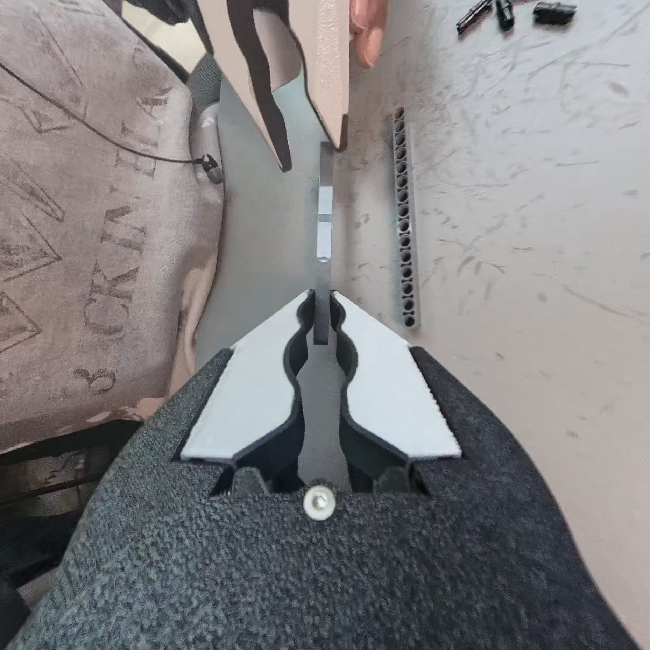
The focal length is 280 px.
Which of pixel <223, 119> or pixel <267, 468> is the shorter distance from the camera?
pixel <267, 468>
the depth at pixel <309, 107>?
~19.7 centimetres
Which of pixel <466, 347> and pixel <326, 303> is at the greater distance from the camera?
pixel <326, 303>
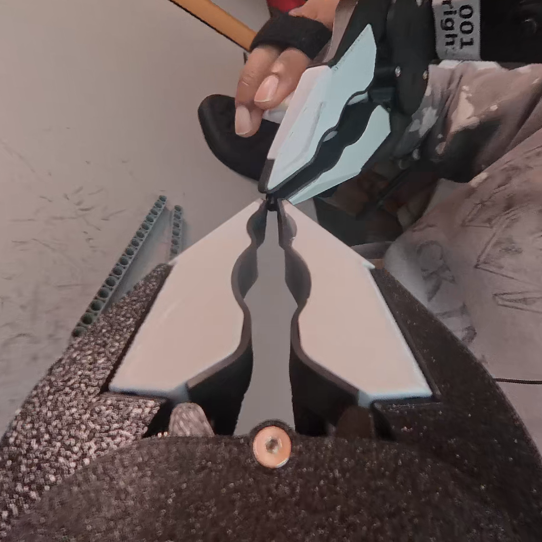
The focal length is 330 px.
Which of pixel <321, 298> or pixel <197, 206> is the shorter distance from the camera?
pixel <321, 298>
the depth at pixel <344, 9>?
~14.5 centimetres
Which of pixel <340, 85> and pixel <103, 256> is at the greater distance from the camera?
pixel <103, 256>
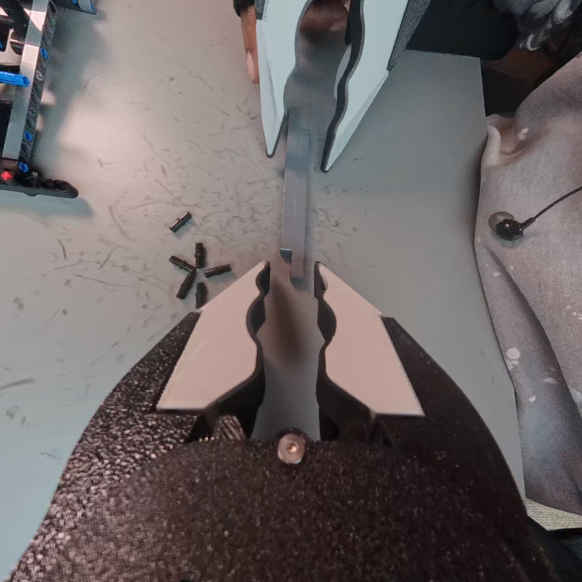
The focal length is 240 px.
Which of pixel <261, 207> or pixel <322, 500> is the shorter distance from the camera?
pixel <322, 500>
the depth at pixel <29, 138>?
~14.8 centimetres
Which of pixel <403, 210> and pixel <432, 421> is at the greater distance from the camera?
pixel <403, 210>
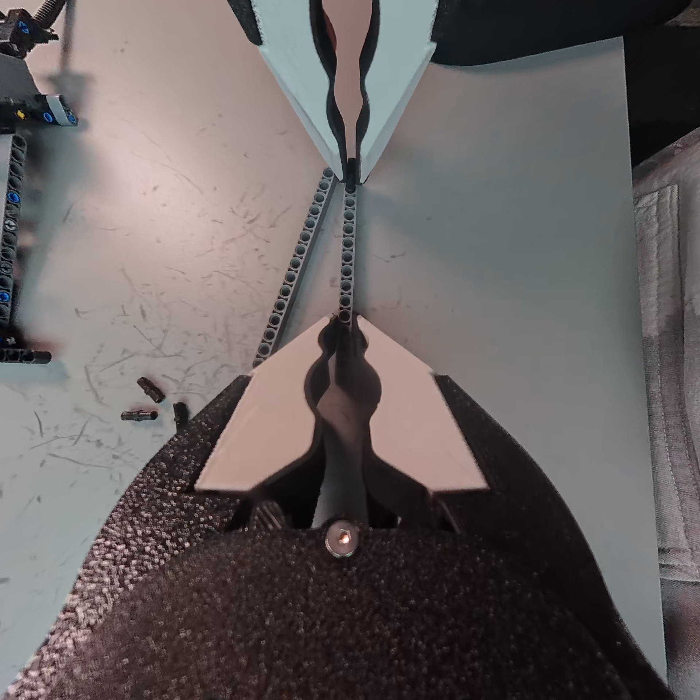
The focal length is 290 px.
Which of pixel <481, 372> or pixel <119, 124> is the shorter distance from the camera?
pixel <481, 372>
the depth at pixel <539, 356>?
~14.6 centimetres
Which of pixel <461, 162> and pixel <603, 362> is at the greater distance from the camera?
pixel <461, 162>
